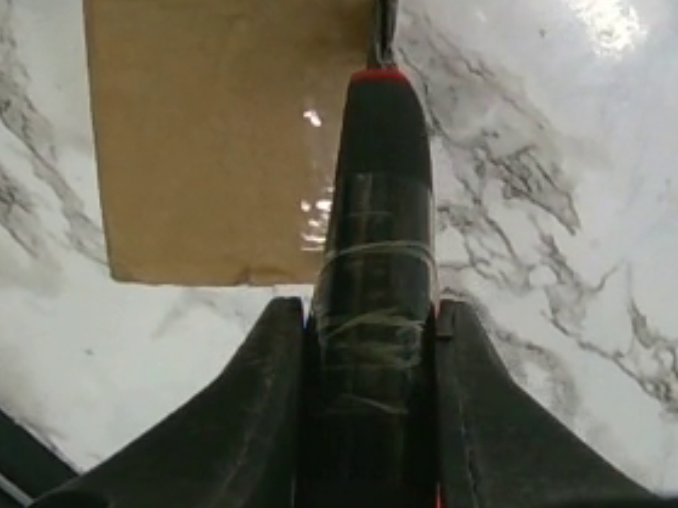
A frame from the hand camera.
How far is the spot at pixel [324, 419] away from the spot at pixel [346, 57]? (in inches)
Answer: roughly 5.8 inches
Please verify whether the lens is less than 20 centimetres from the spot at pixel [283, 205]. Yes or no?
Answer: no
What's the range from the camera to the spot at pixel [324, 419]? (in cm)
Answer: roughly 9.7 centimetres
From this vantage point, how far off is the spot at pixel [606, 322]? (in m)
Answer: roughly 0.356 metres
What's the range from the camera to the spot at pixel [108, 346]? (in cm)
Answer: roughly 35.4 centimetres
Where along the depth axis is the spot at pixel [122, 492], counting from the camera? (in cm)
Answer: roughly 8.0 centimetres
